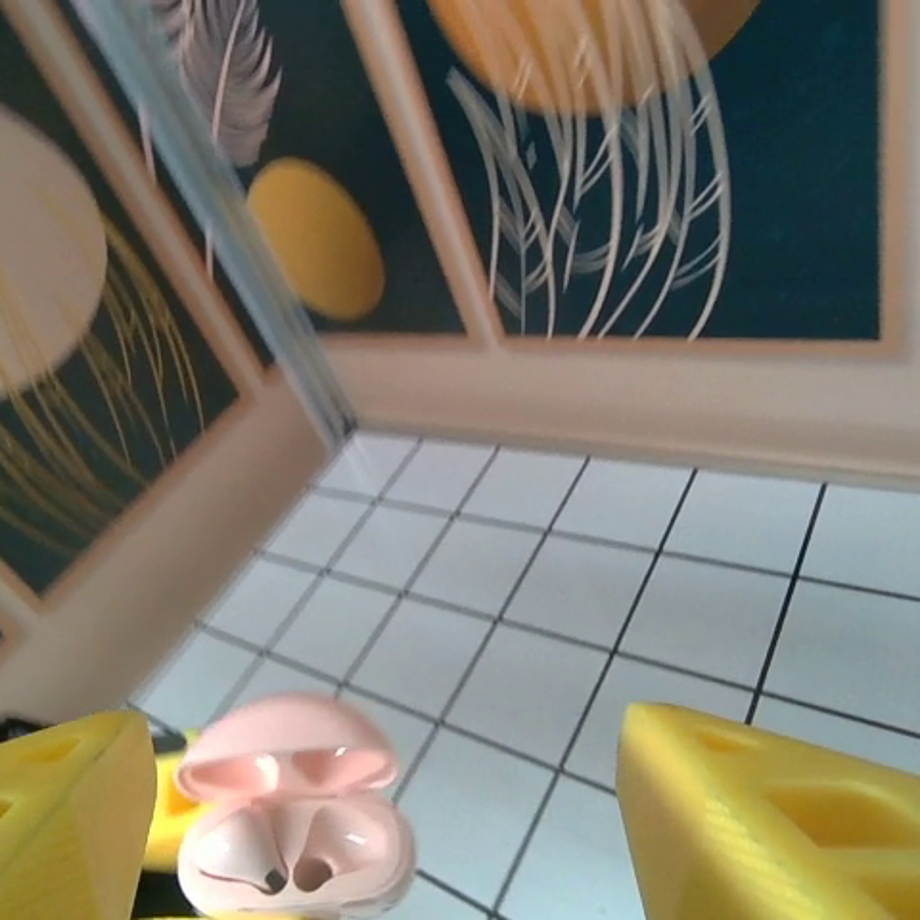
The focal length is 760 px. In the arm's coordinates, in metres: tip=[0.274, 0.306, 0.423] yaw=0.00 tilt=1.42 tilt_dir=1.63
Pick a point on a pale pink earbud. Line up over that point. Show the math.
Pale pink earbud: pixel (238, 851)
Spot straight below the gripper: below the picture
Gap right in the picture ≈ -0.053 m
Gap up in the picture ≈ 0.023 m
Picture right, in the arm's axes = (cos(yaw), sin(yaw)) = (cos(0.00), sin(0.00)) = (1.000, 0.000)
Picture up, in the arm's axes = (-sin(yaw), cos(yaw)) = (0.000, 1.000)
Move = gap right * picture right + gap up * picture up = -0.053 * (1.000, 0.000) + 0.023 * (0.000, 1.000) = (-0.053, 0.023) m
Target = tip + move = (0.274, 0.306) + (-0.053, 0.023) = (0.221, 0.329) m
Distance to move = sqrt((-0.053)^2 + 0.023^2) = 0.058 m
Lined up before moving (within 0.02 m)? 0.058 >= 0.02, so no
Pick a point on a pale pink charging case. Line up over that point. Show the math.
Pale pink charging case: pixel (298, 761)
Spot straight below the gripper: below the picture
Gap right in the picture ≈ -0.038 m
Gap up in the picture ≈ 0.036 m
Picture right, in the arm's axes = (cos(yaw), sin(yaw)) = (cos(0.00), sin(0.00)) = (1.000, 0.000)
Picture up, in the arm's axes = (-sin(yaw), cos(yaw)) = (0.000, 1.000)
Move = gap right * picture right + gap up * picture up = -0.038 * (1.000, 0.000) + 0.036 * (0.000, 1.000) = (-0.038, 0.036) m
Target = tip + move = (0.274, 0.306) + (-0.038, 0.036) = (0.236, 0.342) m
Distance to move = sqrt((-0.038)^2 + 0.036^2) = 0.052 m
Lined up before moving (within 0.02 m)? 0.052 >= 0.02, so no
